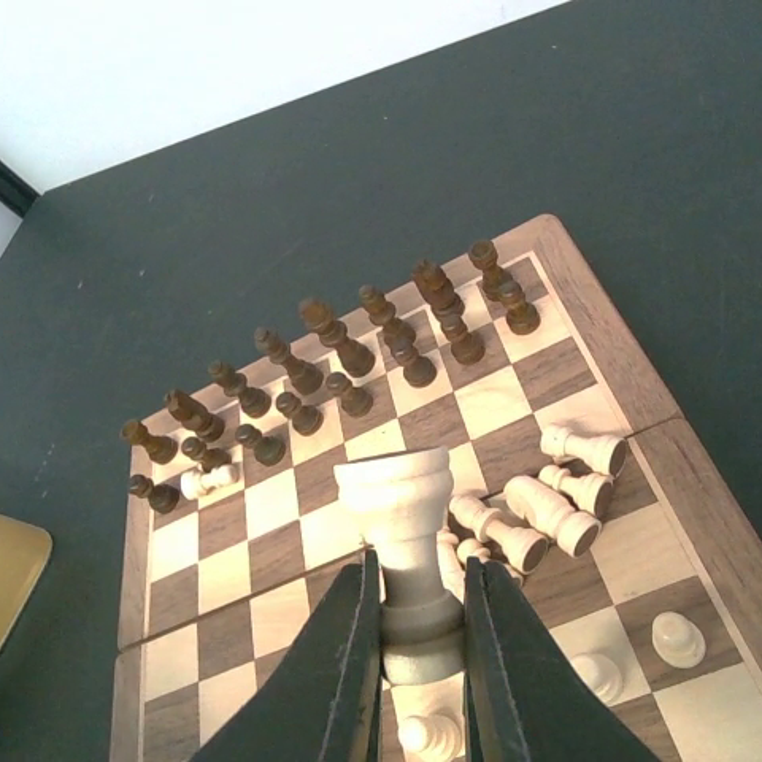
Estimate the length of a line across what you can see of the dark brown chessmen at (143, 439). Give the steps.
Actual size ≈ 3.2 cm
Edges: (123, 429), (174, 456)
Size in the image = √((174 − 123)² + (456 − 429)²) = 58 px
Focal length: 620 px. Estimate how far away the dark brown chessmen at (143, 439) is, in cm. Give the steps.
Distance = focal length × actual size / size in the image = 620 × 3.2 / 58 = 34.2 cm
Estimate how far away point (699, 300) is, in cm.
29.7
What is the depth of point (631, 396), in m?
0.260
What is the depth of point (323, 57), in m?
0.593
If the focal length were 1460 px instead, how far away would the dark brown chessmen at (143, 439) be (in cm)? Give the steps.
Distance = focal length × actual size / size in the image = 1460 × 3.2 / 58 = 80.6 cm
